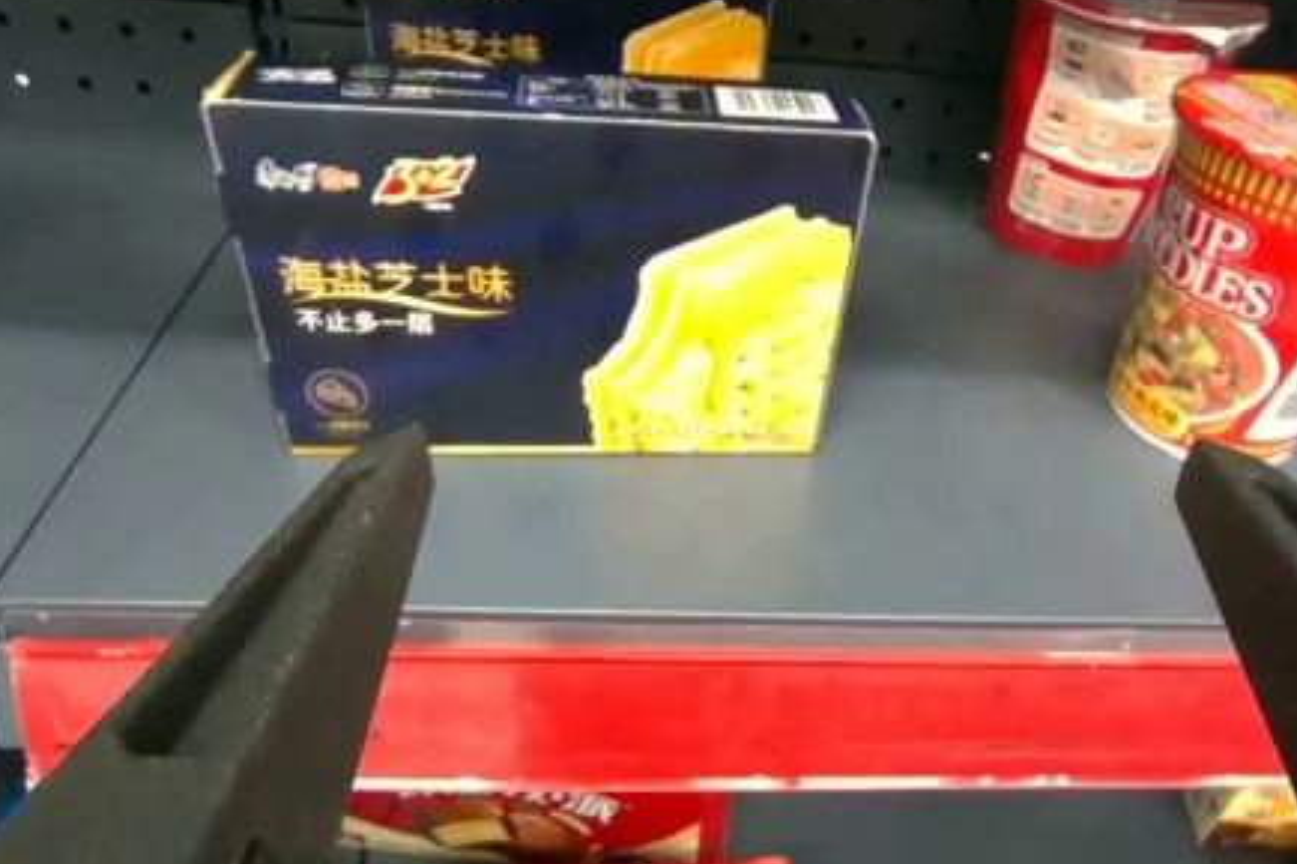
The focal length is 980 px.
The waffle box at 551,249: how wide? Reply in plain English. Measured across, the waffle box at 551,249 comes to 10.4 cm.
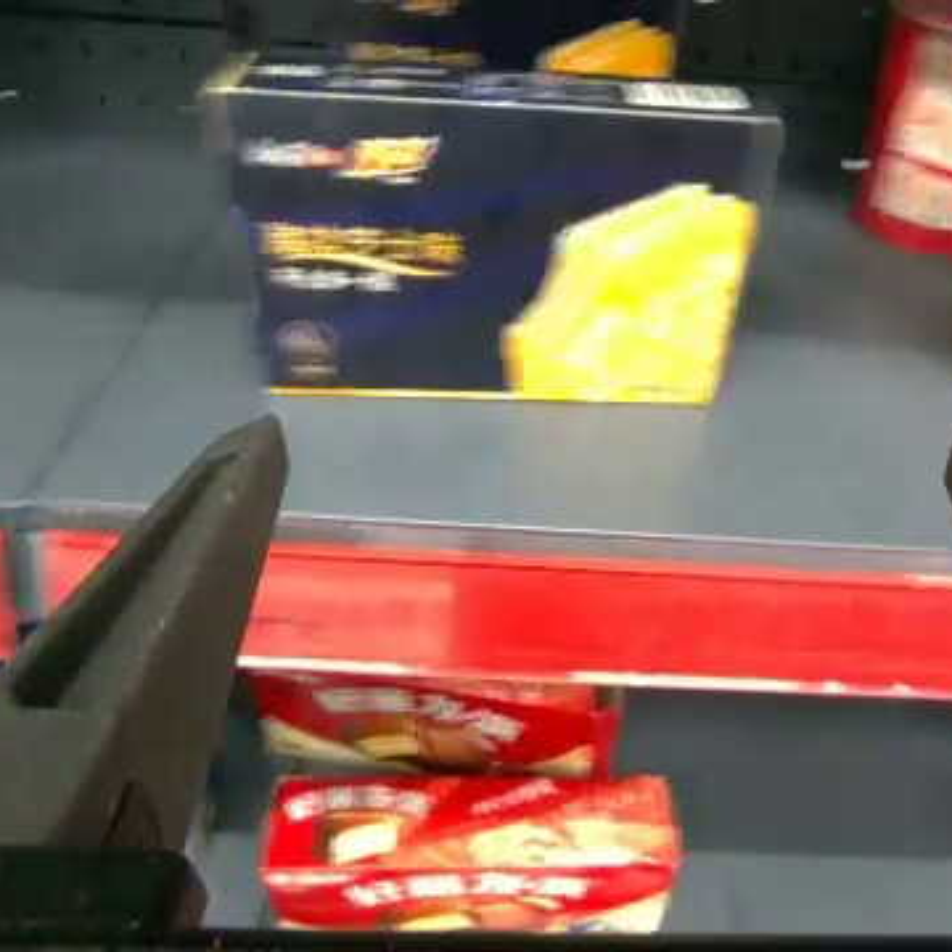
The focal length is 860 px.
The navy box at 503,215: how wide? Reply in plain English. Measured across, the navy box at 503,215 comes to 10.2 cm.
